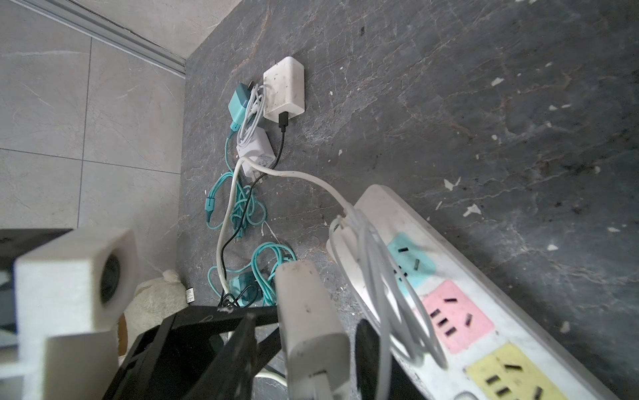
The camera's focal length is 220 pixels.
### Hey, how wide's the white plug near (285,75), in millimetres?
55 mm

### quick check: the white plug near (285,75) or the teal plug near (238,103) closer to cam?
The white plug

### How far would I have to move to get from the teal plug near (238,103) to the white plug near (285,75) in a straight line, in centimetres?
11.0 cm

